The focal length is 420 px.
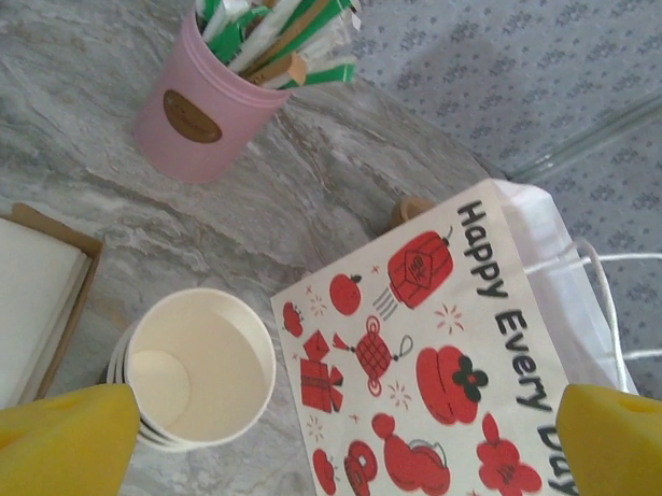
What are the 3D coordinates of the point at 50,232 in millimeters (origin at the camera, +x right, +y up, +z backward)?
(-209, 11, -316)

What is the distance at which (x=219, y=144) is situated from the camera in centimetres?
39.9

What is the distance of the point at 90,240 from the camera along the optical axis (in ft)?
1.039

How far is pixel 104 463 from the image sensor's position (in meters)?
0.083

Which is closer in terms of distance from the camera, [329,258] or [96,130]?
[96,130]

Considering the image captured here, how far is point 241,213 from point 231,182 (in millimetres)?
39

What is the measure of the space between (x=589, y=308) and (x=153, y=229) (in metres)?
0.387

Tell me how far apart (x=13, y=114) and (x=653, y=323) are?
38.77 inches

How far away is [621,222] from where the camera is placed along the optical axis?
0.847 m

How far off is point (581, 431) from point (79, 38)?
53.2cm

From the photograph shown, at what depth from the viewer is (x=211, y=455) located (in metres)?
0.358

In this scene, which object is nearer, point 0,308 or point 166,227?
point 0,308

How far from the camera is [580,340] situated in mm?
331

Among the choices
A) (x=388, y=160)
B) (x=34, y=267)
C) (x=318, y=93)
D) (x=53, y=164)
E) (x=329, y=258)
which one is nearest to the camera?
(x=34, y=267)

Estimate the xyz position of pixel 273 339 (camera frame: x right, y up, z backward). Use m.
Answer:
(-0.059, -0.095, -0.440)

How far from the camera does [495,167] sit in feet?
3.329

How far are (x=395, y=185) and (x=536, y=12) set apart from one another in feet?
1.215

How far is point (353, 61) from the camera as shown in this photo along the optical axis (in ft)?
1.083

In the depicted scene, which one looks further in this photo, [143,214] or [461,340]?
[143,214]

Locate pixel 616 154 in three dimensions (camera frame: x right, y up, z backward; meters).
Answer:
(0.617, 0.203, -0.890)

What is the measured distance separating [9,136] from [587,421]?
0.442 meters

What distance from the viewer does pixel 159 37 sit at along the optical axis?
50.2 cm

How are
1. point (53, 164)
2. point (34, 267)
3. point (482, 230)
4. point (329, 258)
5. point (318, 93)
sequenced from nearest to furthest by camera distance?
point (482, 230) < point (34, 267) < point (53, 164) < point (329, 258) < point (318, 93)
